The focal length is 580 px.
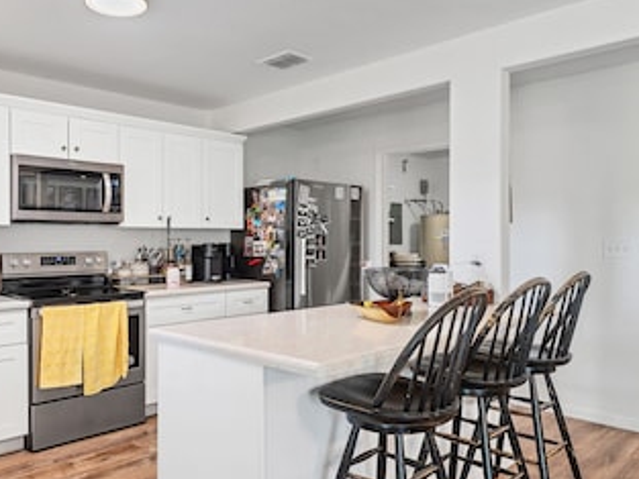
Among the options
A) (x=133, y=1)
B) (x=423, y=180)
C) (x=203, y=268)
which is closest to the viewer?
(x=133, y=1)

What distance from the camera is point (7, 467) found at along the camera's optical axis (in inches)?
116

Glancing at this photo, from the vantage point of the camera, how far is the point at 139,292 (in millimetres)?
3728

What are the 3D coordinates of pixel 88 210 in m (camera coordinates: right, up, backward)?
(-1.61, 0.20, -3.85)

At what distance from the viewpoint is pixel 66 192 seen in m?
3.72

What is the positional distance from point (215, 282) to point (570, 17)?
3.01m

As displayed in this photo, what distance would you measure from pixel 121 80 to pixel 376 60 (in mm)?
1822

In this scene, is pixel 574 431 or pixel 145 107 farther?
pixel 145 107

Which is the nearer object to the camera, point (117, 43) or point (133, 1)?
point (133, 1)

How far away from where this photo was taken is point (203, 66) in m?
3.81

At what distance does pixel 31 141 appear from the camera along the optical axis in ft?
11.7

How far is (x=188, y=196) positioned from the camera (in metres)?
4.52

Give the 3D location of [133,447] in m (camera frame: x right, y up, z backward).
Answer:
(-1.10, -1.22, -3.28)

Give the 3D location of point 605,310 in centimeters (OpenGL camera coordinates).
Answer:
(187, -48, -404)

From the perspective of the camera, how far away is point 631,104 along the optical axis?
3.93m

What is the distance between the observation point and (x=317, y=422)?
2.00 metres

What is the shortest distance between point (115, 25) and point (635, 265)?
11.5 ft

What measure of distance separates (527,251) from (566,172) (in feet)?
2.03

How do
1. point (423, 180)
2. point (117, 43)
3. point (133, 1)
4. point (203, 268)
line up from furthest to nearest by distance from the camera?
point (423, 180)
point (203, 268)
point (117, 43)
point (133, 1)

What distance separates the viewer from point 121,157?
406 centimetres

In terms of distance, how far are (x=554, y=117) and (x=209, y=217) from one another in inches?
105

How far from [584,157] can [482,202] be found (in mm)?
1278
